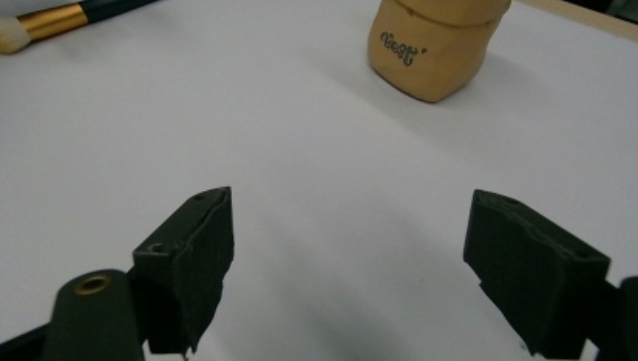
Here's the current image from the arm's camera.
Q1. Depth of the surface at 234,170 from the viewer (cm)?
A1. Around 20.3 cm.

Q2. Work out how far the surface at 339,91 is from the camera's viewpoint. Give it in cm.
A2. Around 24.8 cm.

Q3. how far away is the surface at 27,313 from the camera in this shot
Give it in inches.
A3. Close to 6.0 in.

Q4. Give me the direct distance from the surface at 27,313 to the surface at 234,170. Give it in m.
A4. About 0.119 m.

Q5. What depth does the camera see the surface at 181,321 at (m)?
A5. 0.067 m.

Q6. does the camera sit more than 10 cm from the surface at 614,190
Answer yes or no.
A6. Yes.

